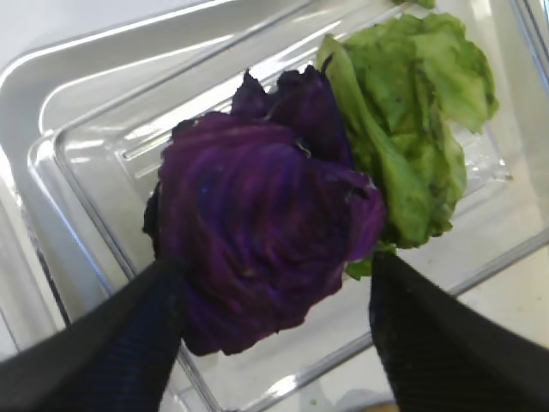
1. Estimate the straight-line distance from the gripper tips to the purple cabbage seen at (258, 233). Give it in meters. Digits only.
0.051
